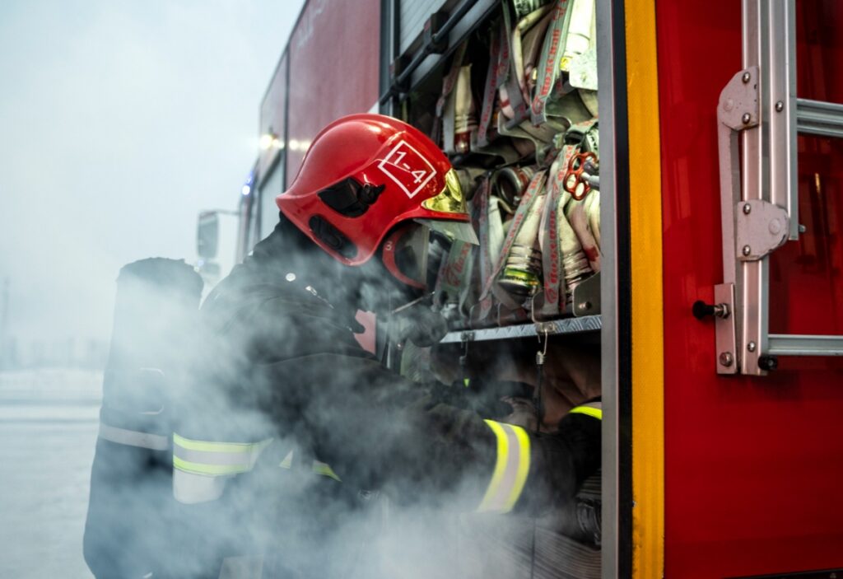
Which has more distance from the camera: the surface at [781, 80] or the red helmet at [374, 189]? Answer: red helmet at [374, 189]
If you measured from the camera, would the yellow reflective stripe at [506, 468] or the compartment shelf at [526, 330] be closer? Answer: yellow reflective stripe
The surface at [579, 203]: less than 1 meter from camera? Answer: No
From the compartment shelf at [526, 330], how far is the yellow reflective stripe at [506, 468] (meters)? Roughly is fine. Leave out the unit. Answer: 0.5
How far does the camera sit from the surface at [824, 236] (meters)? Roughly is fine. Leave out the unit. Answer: 1.2
